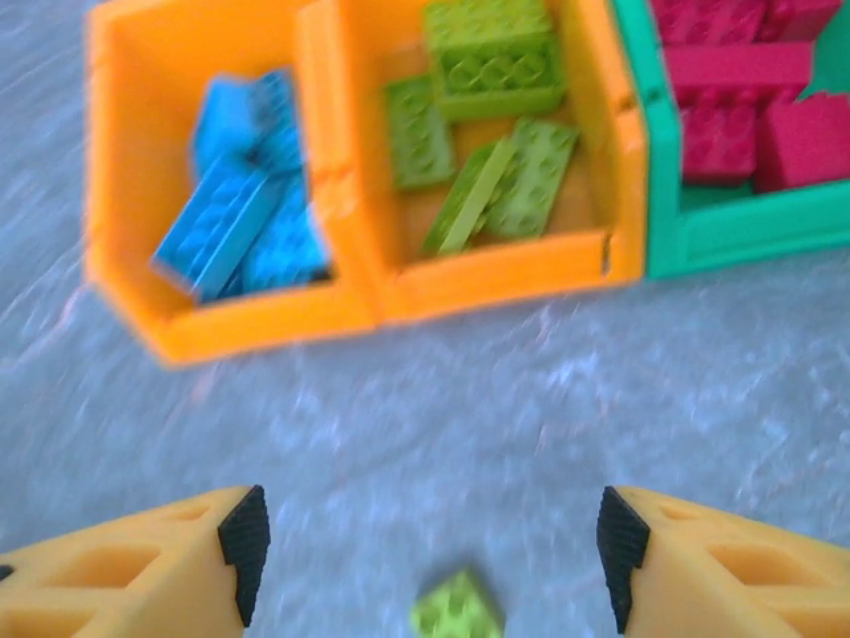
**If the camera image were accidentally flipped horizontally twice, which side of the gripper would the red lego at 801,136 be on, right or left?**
right

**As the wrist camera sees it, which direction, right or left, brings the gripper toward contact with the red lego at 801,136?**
right

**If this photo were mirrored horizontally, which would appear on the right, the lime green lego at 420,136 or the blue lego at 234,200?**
the blue lego

